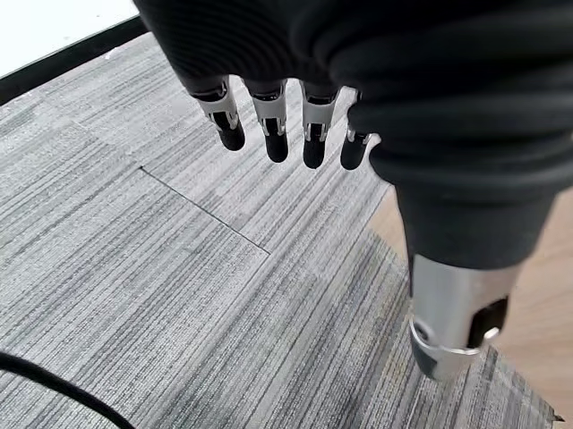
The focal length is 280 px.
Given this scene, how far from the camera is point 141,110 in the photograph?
612 millimetres

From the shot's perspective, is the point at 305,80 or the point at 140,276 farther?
the point at 140,276

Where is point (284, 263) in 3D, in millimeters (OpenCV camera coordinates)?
(-13, 57, 480)

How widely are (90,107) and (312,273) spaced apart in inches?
23.00

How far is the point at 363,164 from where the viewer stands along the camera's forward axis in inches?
24.16

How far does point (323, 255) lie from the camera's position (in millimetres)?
497

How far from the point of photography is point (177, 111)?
0.626 metres

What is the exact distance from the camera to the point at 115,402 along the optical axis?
36.4 cm

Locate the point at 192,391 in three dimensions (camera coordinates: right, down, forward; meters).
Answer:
(-0.134, 0.217, 0.378)

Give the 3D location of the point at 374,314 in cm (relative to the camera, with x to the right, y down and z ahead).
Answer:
(13.5, 13.7, 45.7)

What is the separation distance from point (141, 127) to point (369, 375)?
0.634 metres

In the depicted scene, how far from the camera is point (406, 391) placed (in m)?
0.409

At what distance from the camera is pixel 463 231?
63 millimetres

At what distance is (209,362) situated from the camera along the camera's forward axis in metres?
0.396

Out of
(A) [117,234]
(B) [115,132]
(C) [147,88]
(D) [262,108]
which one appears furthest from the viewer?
(C) [147,88]

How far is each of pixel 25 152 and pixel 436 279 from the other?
71.9 cm

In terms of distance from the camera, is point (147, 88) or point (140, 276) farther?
point (147, 88)

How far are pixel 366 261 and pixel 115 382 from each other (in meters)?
0.417

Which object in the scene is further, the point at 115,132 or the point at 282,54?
the point at 115,132

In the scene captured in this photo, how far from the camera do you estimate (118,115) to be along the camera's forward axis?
0.597 meters

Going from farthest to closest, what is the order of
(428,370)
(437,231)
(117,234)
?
(117,234) → (428,370) → (437,231)

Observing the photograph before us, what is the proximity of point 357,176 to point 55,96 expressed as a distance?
67.1 centimetres

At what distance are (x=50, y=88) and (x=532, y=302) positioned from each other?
947 mm
